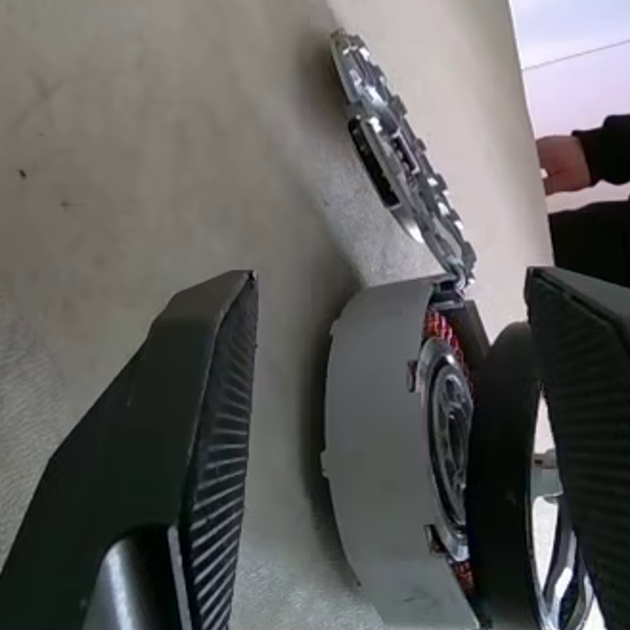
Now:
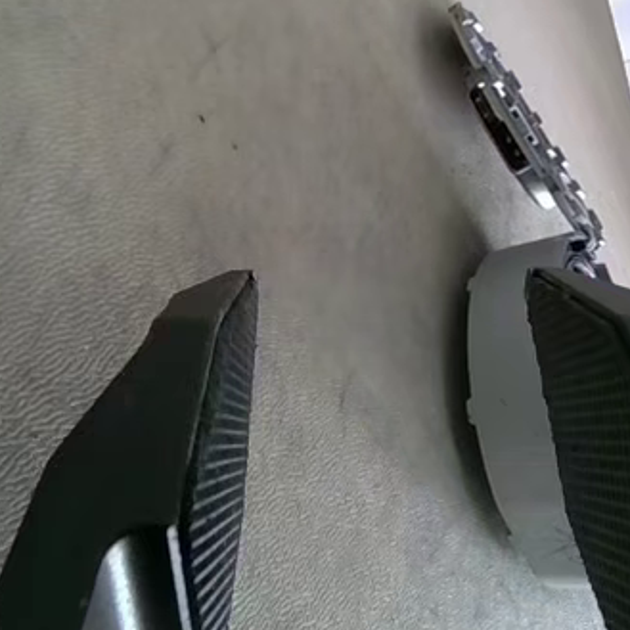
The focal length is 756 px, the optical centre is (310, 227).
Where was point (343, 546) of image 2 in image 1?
hidden
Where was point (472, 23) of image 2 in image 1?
[355, 50]
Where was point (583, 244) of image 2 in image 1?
[452, 284]
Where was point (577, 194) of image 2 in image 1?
[454, 226]
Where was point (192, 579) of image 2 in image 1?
on the gripper
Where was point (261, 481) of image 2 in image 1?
hidden
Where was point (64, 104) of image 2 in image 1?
out of view
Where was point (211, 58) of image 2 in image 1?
[41, 104]
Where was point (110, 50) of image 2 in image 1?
out of view
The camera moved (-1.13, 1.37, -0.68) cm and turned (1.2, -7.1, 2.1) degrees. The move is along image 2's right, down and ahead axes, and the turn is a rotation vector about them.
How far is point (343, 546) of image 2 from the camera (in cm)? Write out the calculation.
In image 1: hidden, so can't triangulate
Depth ≈ 13.0 cm
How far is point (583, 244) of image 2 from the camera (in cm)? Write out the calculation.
In image 1: (452, 284)
Lens distortion: small
With the camera's turn undone = (452, 284) rotated by (-1.2, 7.1, -2.1) degrees = (555, 295)
Shift in y = 295 - 244 = 51 px
Pixels from centre = 295 - 227 = 68 px
Depth = (focal length · move down - pixels from centre · move ahead) / shift = (756 · 1.37 - 68 · (-0.68)) / 51 = (1035.72 - (-46.24)) / 51 = 1081.96 / 51 = 21.2 cm
